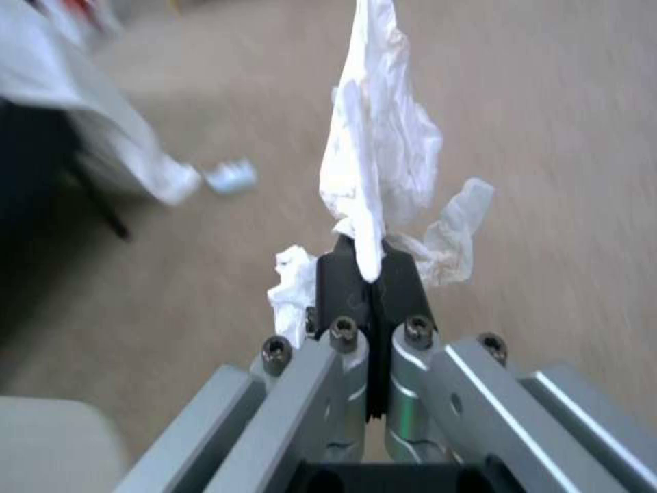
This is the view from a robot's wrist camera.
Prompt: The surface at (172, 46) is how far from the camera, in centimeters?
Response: The camera is 174.3 cm from the surface at (172, 46).

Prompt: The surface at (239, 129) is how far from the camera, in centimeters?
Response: The camera is 101.1 cm from the surface at (239, 129).

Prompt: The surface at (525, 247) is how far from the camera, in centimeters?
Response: The camera is 53.6 cm from the surface at (525, 247).

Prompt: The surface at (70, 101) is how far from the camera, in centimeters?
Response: The camera is 66.8 cm from the surface at (70, 101).

